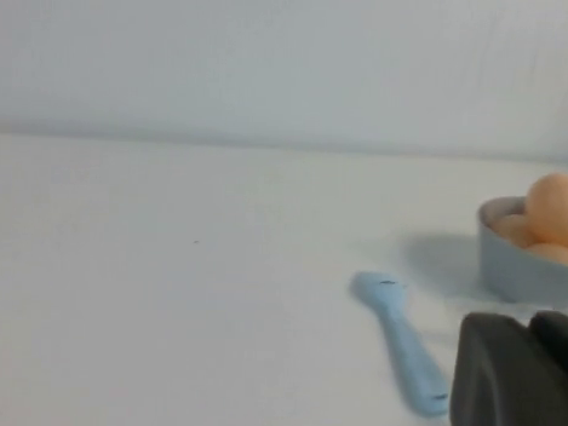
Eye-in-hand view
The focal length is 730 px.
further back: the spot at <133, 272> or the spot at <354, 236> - the spot at <354, 236>
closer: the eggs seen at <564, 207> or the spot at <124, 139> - the eggs seen at <564, 207>
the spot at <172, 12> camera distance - 0.723 meters
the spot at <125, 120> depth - 0.768 meters
